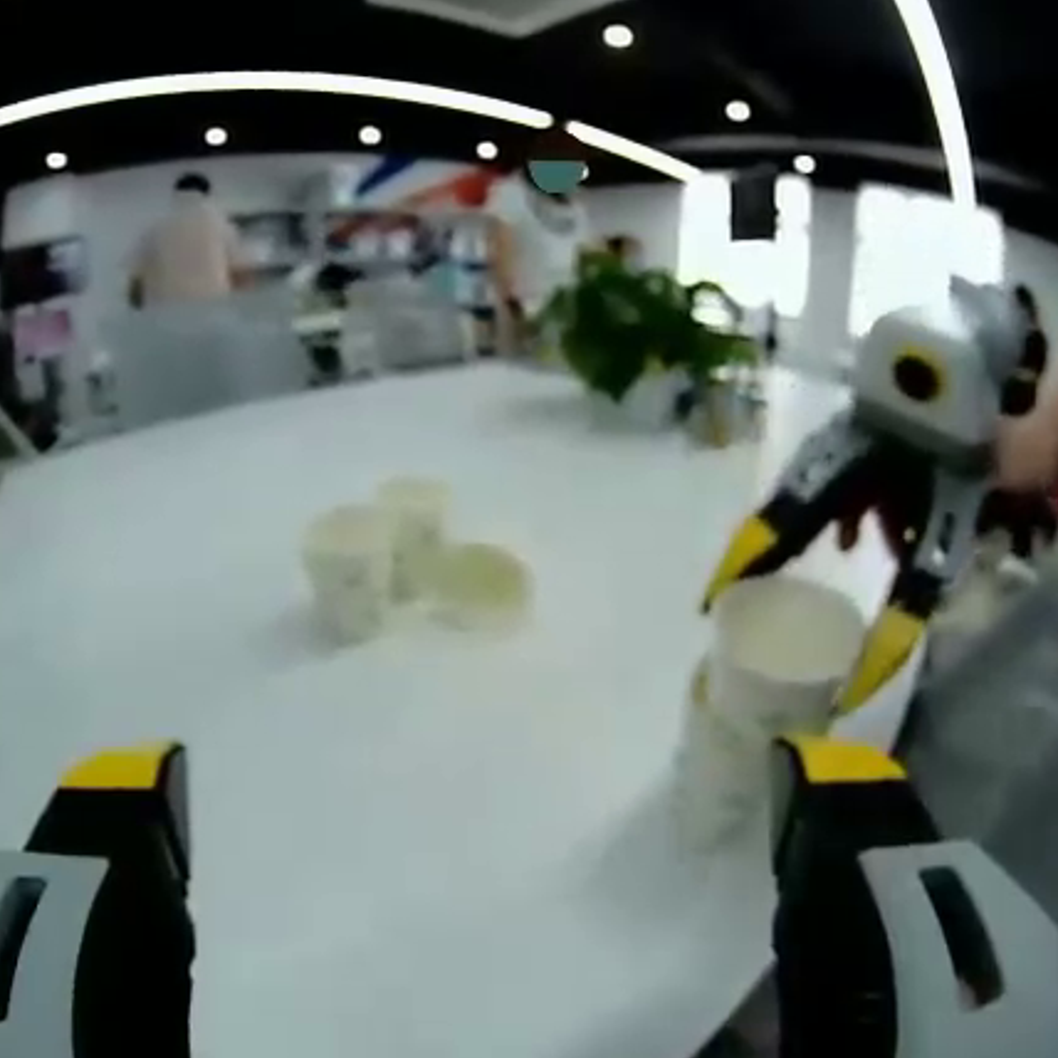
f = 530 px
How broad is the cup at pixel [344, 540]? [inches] 2.3 in
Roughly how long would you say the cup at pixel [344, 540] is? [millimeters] 99 mm
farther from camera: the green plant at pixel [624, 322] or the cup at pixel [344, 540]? The green plant
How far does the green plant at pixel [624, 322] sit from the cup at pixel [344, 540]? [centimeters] 59.5 cm
